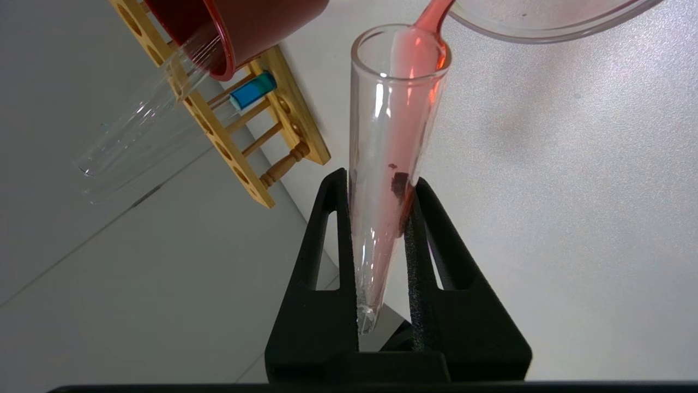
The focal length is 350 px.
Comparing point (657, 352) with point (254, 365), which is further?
point (254, 365)

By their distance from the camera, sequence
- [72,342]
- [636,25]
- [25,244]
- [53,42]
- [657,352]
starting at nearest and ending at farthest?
1. [636,25]
2. [657,352]
3. [53,42]
4. [25,244]
5. [72,342]

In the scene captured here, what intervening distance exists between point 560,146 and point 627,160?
27 mm

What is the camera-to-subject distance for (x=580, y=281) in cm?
22.1

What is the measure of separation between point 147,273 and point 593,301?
21.96 inches

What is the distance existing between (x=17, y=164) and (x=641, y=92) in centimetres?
55.5

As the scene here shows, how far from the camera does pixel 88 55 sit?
1.326 feet

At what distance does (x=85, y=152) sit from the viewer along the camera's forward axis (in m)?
0.434

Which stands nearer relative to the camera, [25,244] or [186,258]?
[25,244]

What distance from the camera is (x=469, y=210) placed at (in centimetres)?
26.1

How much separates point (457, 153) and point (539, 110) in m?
0.067

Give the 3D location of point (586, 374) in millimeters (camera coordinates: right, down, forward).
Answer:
(202, 152, 292)

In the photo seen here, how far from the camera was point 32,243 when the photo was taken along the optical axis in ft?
1.416

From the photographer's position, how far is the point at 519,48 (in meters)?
0.152

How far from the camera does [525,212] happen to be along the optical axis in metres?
0.218

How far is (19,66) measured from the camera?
37.2 centimetres

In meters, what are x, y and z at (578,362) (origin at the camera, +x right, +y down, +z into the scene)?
(0.193, 0.139, 0.289)
